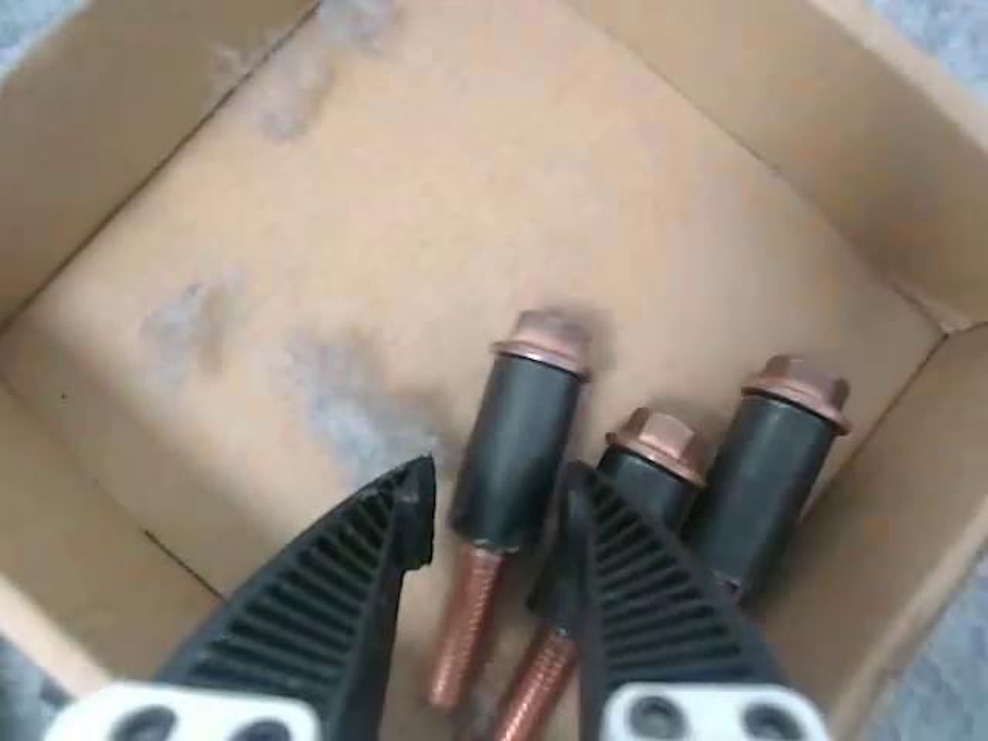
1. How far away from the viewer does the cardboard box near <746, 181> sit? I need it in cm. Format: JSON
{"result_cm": 16.4}
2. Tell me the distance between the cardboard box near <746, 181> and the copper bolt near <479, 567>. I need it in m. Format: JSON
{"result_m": 0.107}
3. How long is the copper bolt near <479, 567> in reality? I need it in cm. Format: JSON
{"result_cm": 3.1}
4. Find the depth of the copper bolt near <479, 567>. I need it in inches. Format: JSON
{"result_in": 5.3}
